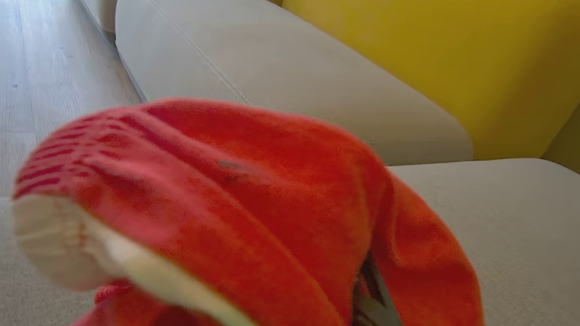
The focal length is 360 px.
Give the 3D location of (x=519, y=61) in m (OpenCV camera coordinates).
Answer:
(0.476, -0.213, 0.725)

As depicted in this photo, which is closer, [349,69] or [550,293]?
[550,293]

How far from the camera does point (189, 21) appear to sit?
0.93m

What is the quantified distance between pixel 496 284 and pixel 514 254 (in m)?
0.07

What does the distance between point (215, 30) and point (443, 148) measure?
1.893 ft

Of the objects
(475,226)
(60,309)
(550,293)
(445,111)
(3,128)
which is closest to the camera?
(60,309)

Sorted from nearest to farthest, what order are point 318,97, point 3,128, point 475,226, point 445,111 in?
1. point 475,226
2. point 318,97
3. point 445,111
4. point 3,128

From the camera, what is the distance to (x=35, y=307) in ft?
0.74

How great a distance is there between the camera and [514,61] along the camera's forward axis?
73.0cm

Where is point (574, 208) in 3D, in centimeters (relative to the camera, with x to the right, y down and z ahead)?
(40.4, 6.4, 47.1)

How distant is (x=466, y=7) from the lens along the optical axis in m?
0.82

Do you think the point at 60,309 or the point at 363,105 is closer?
the point at 60,309

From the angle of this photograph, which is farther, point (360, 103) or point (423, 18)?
point (423, 18)

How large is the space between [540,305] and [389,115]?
1.428 ft

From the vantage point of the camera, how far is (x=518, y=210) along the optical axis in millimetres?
431

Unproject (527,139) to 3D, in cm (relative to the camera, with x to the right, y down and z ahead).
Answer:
(54.4, -5.6, 78.4)

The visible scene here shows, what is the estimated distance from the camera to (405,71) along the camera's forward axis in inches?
37.12

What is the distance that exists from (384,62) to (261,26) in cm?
33.6

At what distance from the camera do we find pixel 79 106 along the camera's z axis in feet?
3.76

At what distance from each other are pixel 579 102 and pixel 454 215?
0.65 meters

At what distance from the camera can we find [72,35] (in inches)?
62.69

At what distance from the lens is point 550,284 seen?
1.035ft

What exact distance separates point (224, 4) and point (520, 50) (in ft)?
2.67
